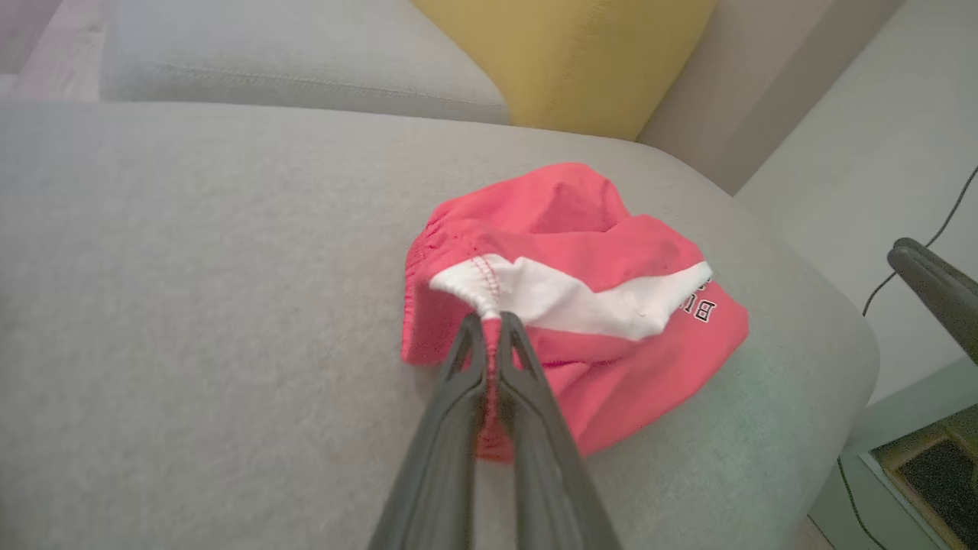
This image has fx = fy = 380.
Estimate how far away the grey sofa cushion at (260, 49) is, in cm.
55.2
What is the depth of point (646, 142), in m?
0.82
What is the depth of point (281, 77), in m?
0.46
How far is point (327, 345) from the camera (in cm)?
18.3
